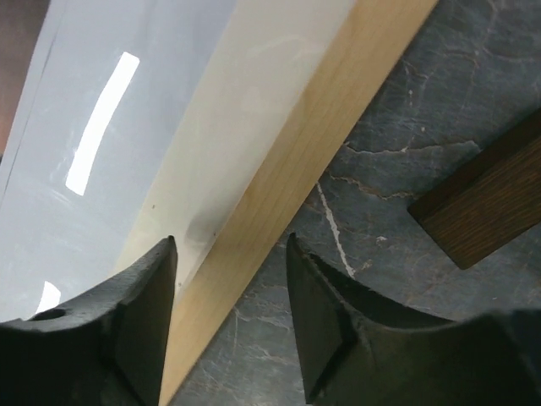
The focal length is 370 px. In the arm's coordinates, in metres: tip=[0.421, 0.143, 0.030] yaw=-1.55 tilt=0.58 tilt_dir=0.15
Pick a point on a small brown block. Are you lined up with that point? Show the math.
Small brown block: at (532, 171)
Going straight down, the gripper lands at: (234, 234)
Error right in the image: about 0.107 m
Error up in the image: about 0.034 m
Image right, in the arm's axes = (cos(yaw), sin(yaw)) = (cos(-1.55), sin(-1.55)) = (0.021, -1.000)
Image up, in the arm's axes = (-sin(yaw), cos(yaw)) = (1.000, 0.021)
Move = error right * image right + error up * image up = 0.107 * (0.021, -1.000) + 0.034 * (1.000, 0.021) = (0.036, -0.106) m
New position = tip + move = (0.421, 0.143) + (0.036, -0.106) = (0.457, 0.037) m
Distance to move = sqrt(0.036^2 + (-0.106)^2) = 0.112 m
Lined up (within 0.02 m)? 0.112 >= 0.02, so no
